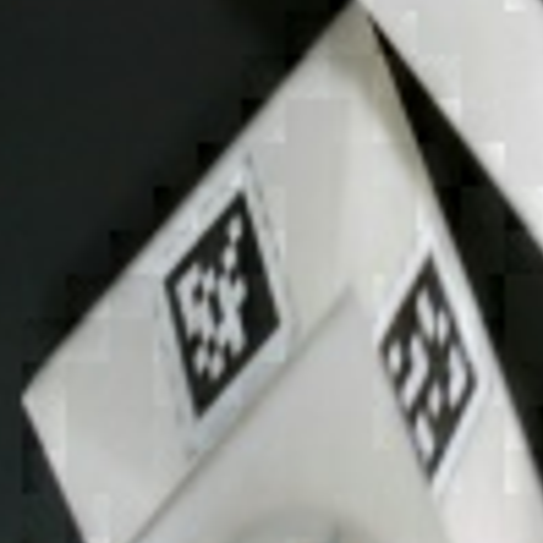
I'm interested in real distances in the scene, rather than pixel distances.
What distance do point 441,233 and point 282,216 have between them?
34 millimetres

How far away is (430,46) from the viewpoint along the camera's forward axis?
15.5cm

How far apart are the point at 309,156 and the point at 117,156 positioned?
44mm

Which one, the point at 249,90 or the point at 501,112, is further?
the point at 249,90

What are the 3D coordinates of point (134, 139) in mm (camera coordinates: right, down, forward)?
(-29, -16, 192)

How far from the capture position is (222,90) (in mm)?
189

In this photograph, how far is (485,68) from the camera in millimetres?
155

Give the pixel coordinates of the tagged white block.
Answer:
(309, 397)

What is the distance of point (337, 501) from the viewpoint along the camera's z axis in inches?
5.25

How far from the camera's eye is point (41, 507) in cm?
20.3

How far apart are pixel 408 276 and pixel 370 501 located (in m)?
0.048

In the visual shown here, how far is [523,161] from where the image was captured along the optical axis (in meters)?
0.158

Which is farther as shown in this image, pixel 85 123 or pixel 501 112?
pixel 85 123

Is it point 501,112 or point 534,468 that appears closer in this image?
point 501,112

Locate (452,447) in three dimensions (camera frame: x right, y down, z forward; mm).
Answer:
(38, 21, 179)

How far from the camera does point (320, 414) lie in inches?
5.21

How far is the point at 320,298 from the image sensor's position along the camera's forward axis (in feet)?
0.563

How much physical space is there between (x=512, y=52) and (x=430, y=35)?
15mm
